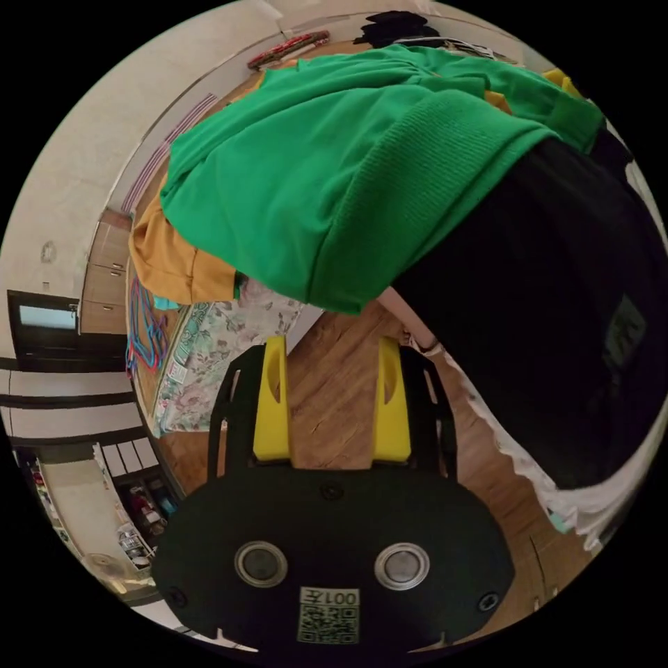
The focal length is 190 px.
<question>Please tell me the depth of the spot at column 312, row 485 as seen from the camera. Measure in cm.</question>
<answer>4.6 centimetres.</answer>
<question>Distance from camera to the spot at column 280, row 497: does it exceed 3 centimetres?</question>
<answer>yes</answer>
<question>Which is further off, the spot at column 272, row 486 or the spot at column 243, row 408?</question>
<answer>The spot at column 243, row 408, it's more distant.</answer>
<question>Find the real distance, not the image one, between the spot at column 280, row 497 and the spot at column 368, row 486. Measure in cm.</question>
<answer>Somewhere around 2.5 centimetres.</answer>
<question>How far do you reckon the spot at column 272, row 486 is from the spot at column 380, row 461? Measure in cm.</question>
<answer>They're about 3.8 centimetres apart.</answer>
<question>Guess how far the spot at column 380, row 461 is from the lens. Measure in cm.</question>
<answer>Close to 6.1 centimetres.</answer>
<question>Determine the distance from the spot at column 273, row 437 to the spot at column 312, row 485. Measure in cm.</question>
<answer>Just about 2.6 centimetres.</answer>
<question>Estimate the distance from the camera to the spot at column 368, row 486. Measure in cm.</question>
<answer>I'd say 4.6 centimetres.</answer>
